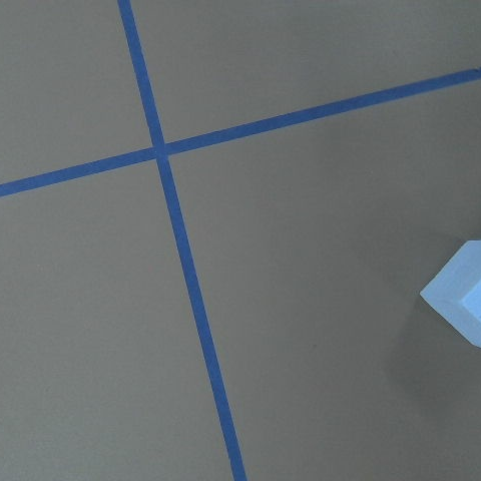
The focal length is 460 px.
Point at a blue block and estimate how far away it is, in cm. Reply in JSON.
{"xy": [473, 291], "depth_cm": 31.4}
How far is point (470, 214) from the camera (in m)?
0.381
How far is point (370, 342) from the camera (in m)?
0.380
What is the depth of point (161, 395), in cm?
38.1
